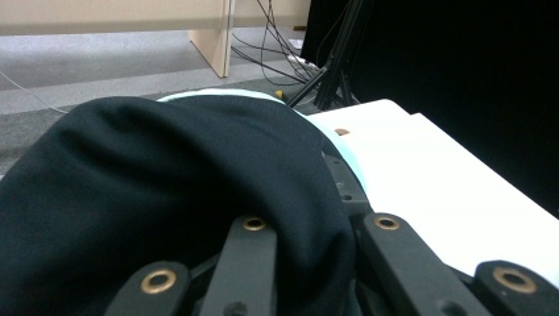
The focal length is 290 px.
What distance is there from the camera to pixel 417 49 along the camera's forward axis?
4.190 feet

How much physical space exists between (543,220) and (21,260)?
0.76 metres

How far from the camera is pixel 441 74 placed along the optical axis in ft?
4.01

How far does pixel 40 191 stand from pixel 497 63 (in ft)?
4.42

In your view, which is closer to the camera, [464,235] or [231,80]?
[464,235]

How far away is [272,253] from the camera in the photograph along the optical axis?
0.204 ft

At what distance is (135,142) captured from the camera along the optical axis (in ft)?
0.27

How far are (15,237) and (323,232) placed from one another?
0.08 meters

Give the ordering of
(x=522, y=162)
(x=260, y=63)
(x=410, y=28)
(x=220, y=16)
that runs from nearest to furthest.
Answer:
(x=522, y=162) → (x=410, y=28) → (x=220, y=16) → (x=260, y=63)

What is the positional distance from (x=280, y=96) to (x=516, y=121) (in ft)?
4.02

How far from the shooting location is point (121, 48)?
193.2cm

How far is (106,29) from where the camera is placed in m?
1.41

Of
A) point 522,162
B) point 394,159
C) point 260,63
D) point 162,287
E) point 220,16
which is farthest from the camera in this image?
point 260,63

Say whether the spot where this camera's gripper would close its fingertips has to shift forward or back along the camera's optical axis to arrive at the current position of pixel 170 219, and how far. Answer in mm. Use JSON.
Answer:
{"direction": "back", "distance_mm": 28}

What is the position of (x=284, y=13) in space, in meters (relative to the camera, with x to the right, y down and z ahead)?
(0.029, -0.940, 1.852)

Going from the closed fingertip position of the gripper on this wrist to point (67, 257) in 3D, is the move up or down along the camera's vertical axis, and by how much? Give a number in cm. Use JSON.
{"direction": "down", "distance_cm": 2.0}

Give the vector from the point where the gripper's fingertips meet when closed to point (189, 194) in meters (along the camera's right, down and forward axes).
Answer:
(-0.036, 0.003, -0.029)

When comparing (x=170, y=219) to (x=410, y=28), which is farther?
(x=410, y=28)

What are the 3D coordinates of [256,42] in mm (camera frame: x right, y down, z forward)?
(-191, -948, 2342)

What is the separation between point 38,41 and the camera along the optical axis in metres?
1.80

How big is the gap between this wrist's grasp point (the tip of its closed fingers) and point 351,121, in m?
0.61

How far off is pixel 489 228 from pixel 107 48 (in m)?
2.24

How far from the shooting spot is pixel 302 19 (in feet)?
6.39

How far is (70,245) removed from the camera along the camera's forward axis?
0.08 m

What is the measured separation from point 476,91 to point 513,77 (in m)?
0.13

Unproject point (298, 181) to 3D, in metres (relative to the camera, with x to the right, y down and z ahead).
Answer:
(0.005, 0.006, 0.081)

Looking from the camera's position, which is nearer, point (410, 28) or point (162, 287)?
point (162, 287)
